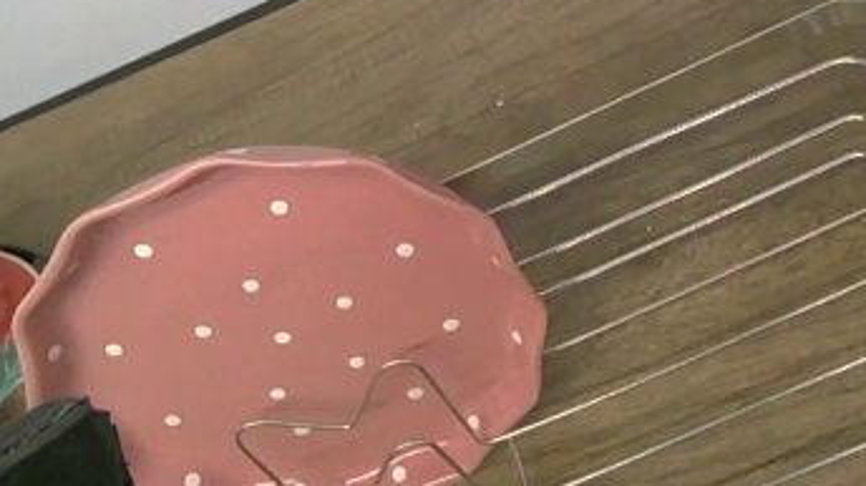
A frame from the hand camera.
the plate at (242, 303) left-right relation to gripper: Left
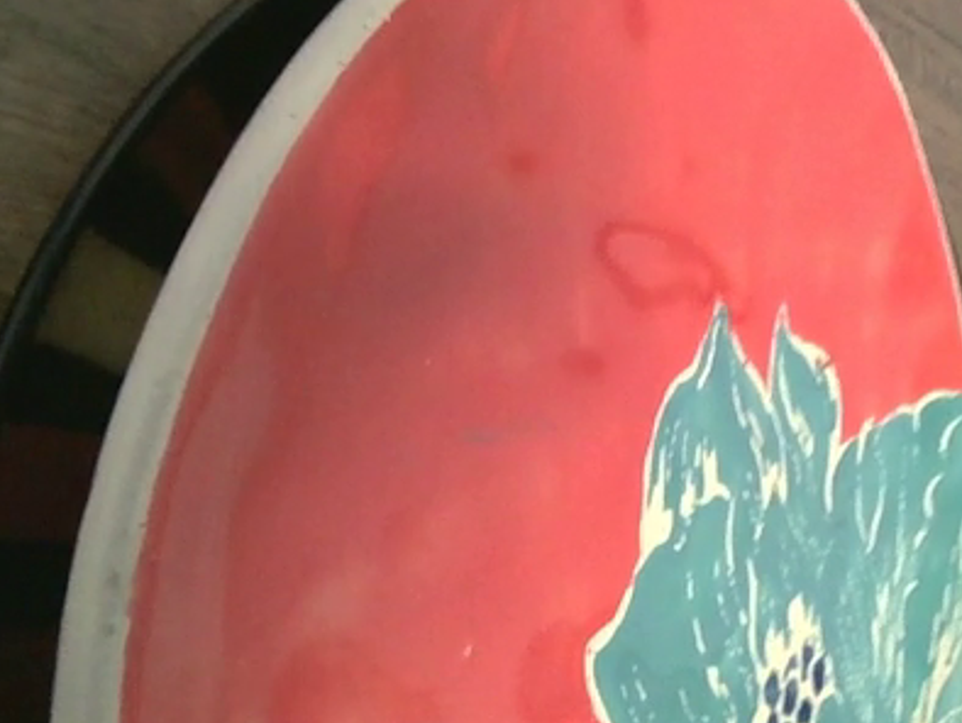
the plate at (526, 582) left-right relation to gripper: Left
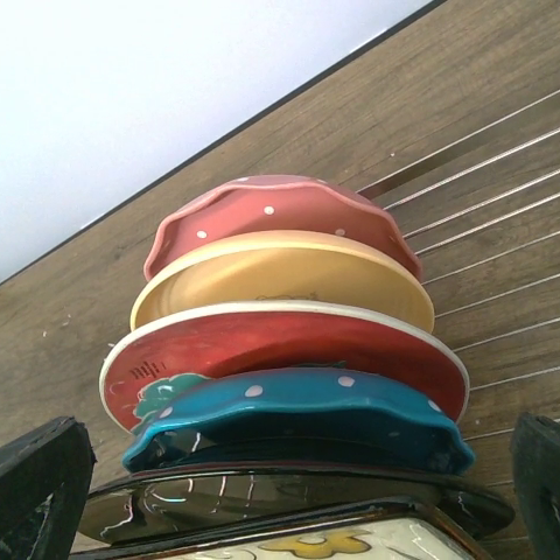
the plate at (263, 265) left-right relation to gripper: Left
